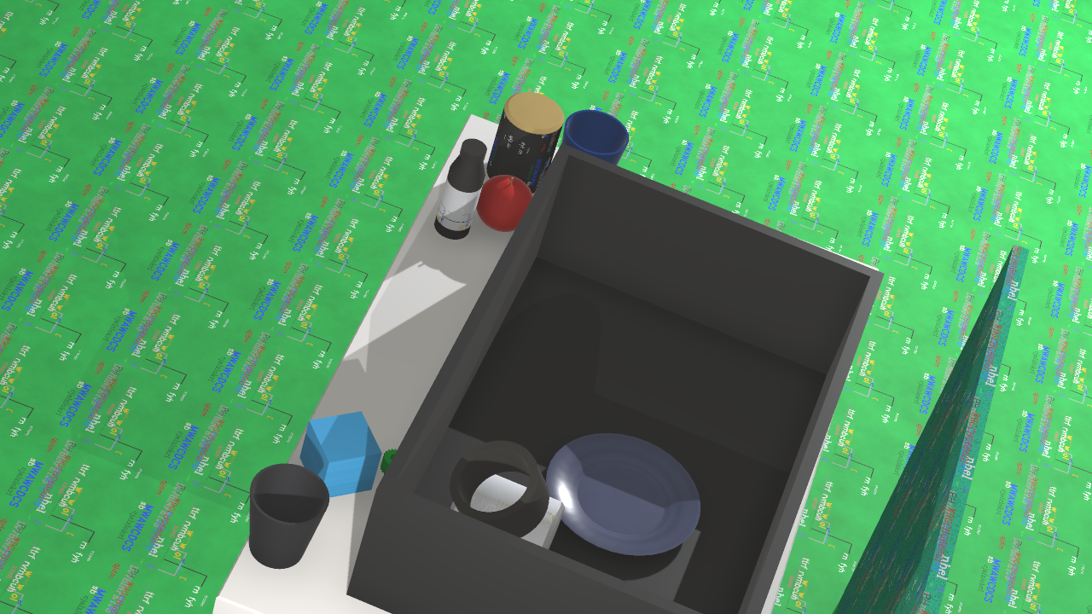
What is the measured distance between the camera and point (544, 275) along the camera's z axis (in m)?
3.21

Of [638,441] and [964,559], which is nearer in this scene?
[638,441]

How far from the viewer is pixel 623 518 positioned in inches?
116.74

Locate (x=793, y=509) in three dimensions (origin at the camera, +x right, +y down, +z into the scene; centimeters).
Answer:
(25.7, 21.0, 280.6)

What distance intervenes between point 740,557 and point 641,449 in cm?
16.9

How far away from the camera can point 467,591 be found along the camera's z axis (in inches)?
108.19

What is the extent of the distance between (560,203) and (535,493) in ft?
1.64

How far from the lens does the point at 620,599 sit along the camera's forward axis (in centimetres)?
268.3

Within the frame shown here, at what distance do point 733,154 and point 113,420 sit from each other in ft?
3.96

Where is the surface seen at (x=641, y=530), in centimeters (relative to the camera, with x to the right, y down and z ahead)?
(10.5, 24.5, 295.8)

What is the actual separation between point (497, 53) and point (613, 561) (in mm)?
1683

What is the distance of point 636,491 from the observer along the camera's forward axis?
299.7 cm

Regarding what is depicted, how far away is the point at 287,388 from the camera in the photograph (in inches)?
150.48

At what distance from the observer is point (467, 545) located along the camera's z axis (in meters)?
2.70

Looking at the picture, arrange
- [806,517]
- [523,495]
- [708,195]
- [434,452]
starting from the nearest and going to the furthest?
[523,495] → [434,452] → [806,517] → [708,195]

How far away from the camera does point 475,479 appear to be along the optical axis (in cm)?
284.1

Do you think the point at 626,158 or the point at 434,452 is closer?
the point at 434,452
